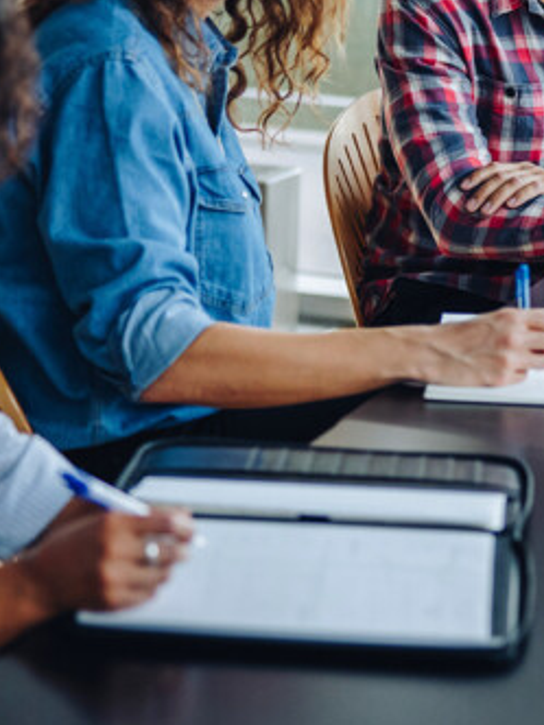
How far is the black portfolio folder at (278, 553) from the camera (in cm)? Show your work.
Opposite edges: (80, 615), (523, 649)
Actual size ≈ 33.7 cm
Size in the image = √((523 − 80)² + (649 − 615)²) = 444 px
Focal length ≈ 1720 px
Distance = focal length × actual size / size in the image = 1720 × 33.7 / 444 = 130.5 cm
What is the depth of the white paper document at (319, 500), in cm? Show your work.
Opposite edges: (130, 490), (506, 512)
Actual size ≈ 30.3 cm
Size in the image = √((506 − 130)² + (512 − 490)²) = 377 px
Distance = focal length × actual size / size in the image = 1720 × 30.3 / 377 = 138.2 cm
